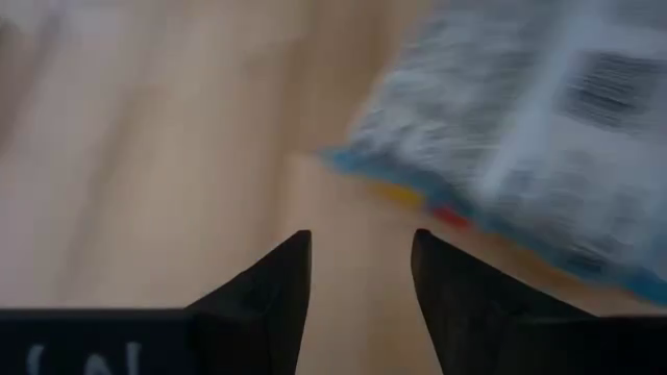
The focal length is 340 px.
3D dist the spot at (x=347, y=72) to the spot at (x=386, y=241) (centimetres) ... 9.6
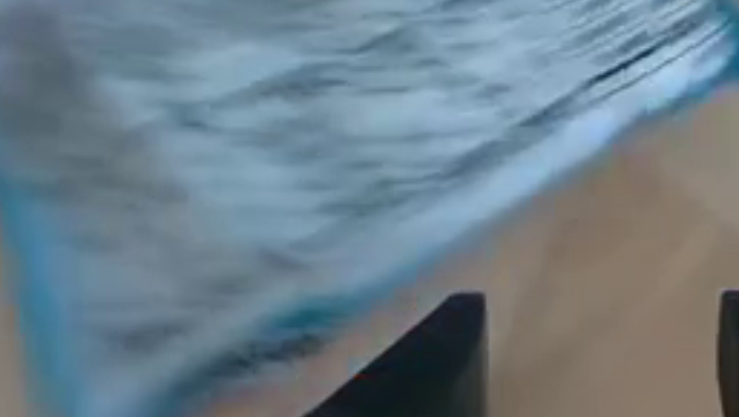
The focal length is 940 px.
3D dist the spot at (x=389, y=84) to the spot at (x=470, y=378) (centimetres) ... 5.5
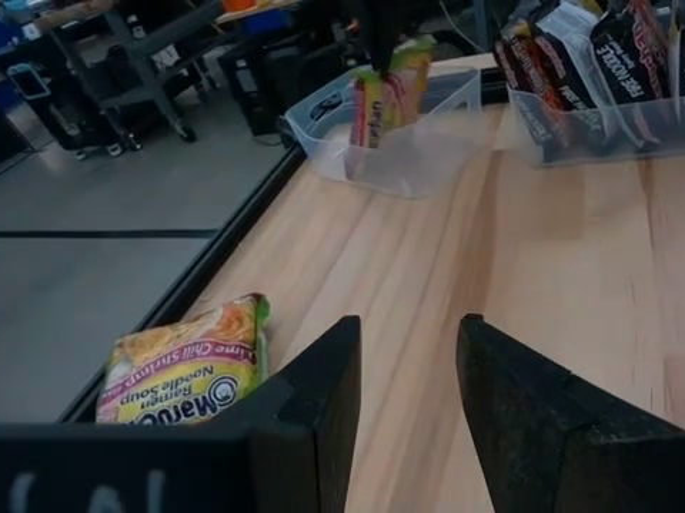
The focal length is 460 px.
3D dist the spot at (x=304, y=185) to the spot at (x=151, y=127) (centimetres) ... 375.6
